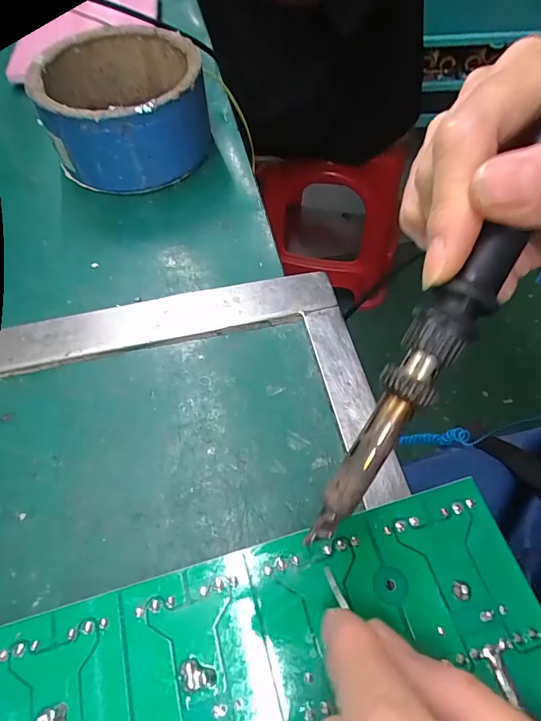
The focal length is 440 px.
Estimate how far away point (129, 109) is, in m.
0.303
